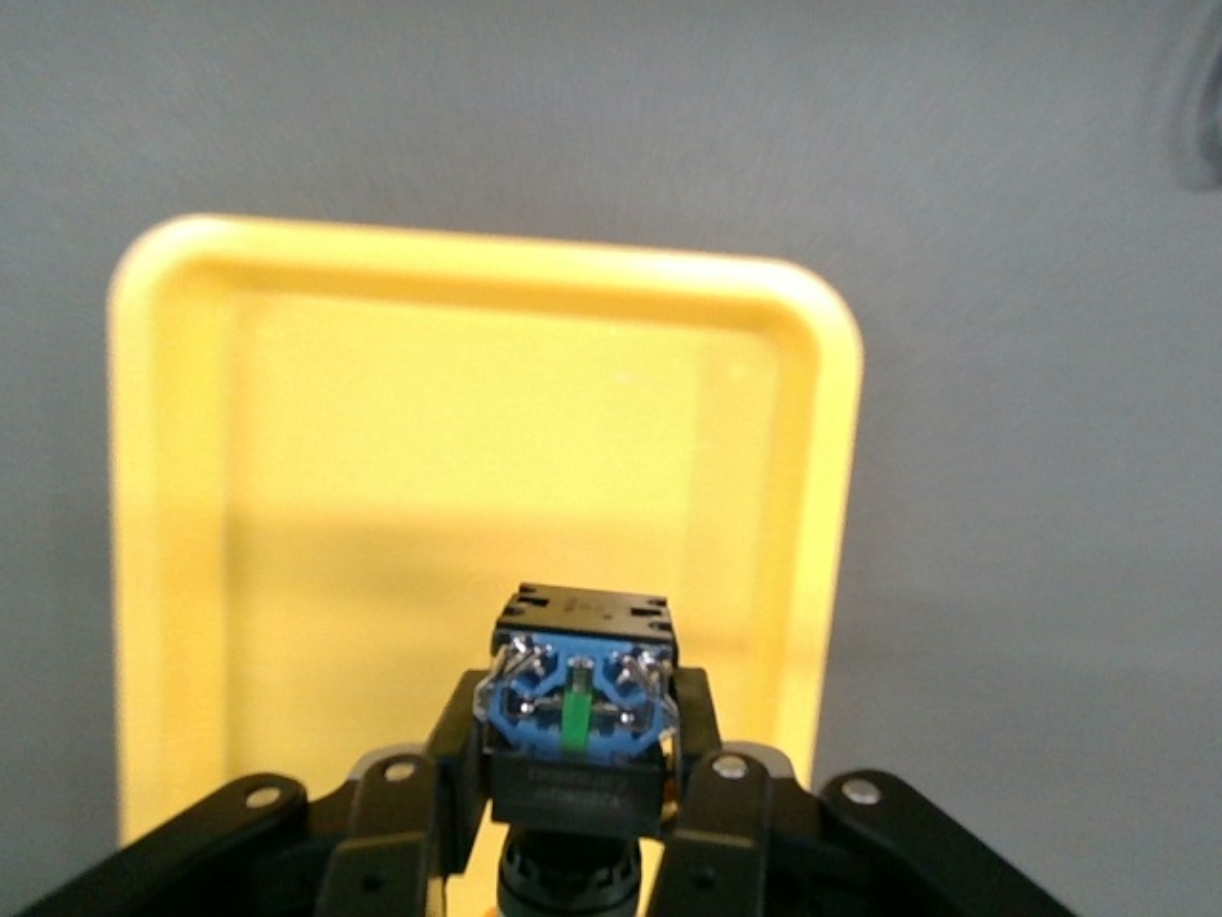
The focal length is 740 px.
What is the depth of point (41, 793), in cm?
32.1
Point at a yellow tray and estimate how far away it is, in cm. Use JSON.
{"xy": [375, 428], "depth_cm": 29.1}
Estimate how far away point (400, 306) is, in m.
0.285
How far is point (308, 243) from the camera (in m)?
0.256
